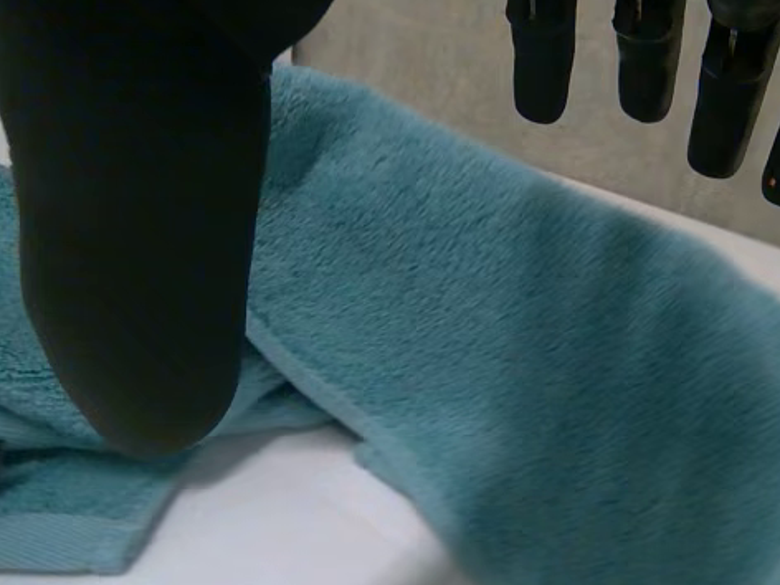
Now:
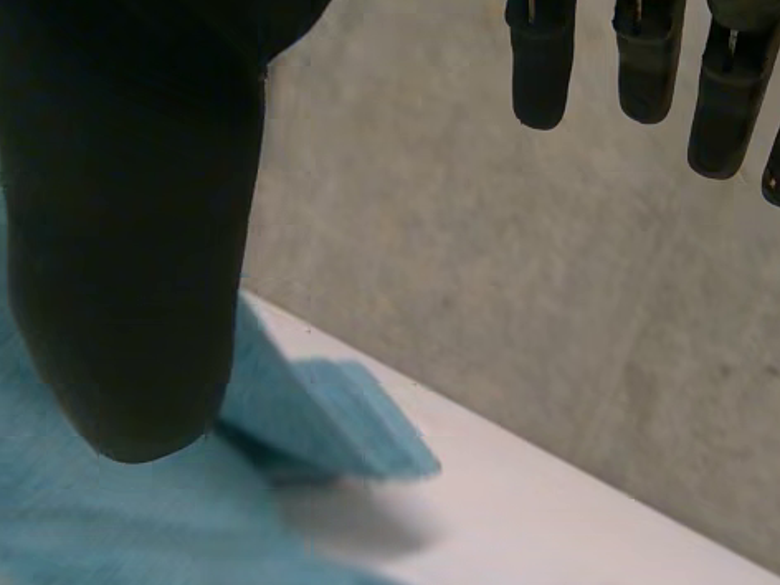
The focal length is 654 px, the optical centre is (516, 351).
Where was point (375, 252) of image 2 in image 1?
[448, 31]
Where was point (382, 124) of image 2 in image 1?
out of view
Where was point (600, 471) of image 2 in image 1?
[705, 214]
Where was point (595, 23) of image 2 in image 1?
out of view
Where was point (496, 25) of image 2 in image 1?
out of view
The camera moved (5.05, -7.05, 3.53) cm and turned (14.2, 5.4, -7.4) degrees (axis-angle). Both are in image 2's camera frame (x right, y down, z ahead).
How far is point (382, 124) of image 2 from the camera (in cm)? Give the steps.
In image 1: out of view, so can't triangulate
Estimated depth ≈ 76.1 cm
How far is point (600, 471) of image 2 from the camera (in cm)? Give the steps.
In image 1: (705, 214)
Lens distortion: small
Corrected for the turn = (705, 214) rotated by (-14.2, -5.4, 7.4) degrees = (642, 399)
Disparity in y = 399 − 471 = -72 px
Pixels from centre = 399 − 351 = 48 px
Depth = (focal length × move down − pixels from centre × move ahead) ÷ disparity = (654 × (-7.05) − 48 × 3.53) ÷ (-72) = (-4610.7 − 169.44) ÷ (-72) = -4780.14 ÷ (-72) = 66.4 cm
